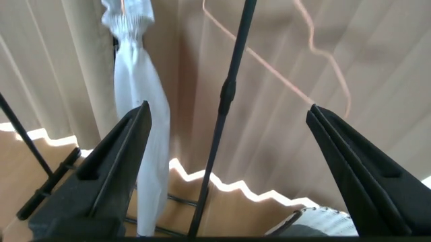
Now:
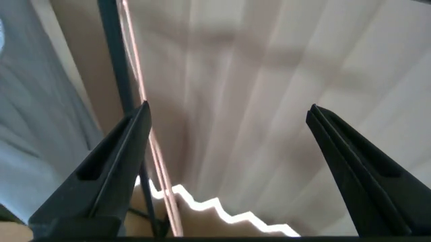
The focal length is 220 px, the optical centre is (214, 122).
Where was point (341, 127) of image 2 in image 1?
on the gripper
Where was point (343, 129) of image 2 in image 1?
on the gripper
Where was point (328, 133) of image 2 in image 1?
on the gripper
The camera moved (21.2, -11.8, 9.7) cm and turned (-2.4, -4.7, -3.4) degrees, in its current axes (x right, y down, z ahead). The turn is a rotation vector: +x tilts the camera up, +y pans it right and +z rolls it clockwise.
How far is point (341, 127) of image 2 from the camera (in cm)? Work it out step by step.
Same point in image 1: it moves with the camera, so can't triangulate
Depth by eye ≈ 12.0 cm
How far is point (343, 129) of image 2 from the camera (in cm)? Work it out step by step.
Same point in image 1: it moves with the camera, so can't triangulate
Depth by eye ≈ 11.9 cm
